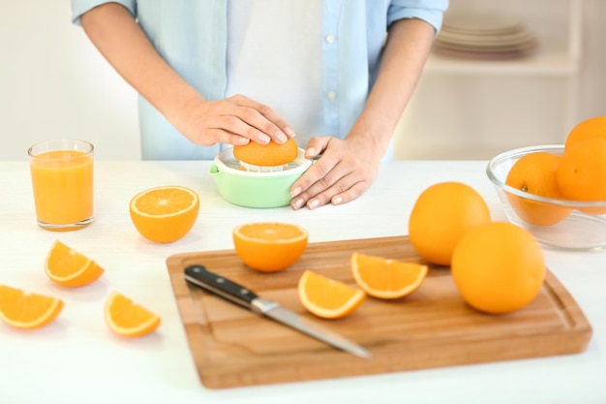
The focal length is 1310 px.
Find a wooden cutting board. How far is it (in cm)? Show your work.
Position in the image: (370, 326)
Opposite edges: (181, 318), (590, 329)
Size in the image = √((590 − 181)² + (329 − 318)²) = 409 px
True size ≈ 36.4 cm
Depth = focal length × true size / size in the image = 1310 × 36.4 / 409 = 116.6 cm
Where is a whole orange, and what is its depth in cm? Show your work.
Position in the image: (498, 267)
Opposite edges: (451, 270), (544, 265)
Size in the image = √((544 − 451)² + (270 − 265)²) = 93 px
True size ≈ 8.4 cm
Depth = focal length × true size / size in the image = 1310 × 8.4 / 93 = 118.3 cm
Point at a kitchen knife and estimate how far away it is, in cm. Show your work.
Position in the image: (268, 308)
Opposite edges: (185, 269), (369, 357)
Size in the image = √((369 − 185)² + (357 − 269)²) = 204 px
True size ≈ 18.5 cm
Depth = focal length × true size / size in the image = 1310 × 18.5 / 204 = 118.8 cm
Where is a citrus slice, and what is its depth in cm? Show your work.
Position in the image: (386, 275)
Opposite edges: (351, 270), (422, 281)
Size in the image = √((422 − 351)² + (281 − 270)²) = 72 px
True size ≈ 6.7 cm
Depth = focal length × true size / size in the image = 1310 × 6.7 / 72 = 121.9 cm
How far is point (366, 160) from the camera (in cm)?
155.5
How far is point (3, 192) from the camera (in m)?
1.525
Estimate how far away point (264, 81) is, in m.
1.748
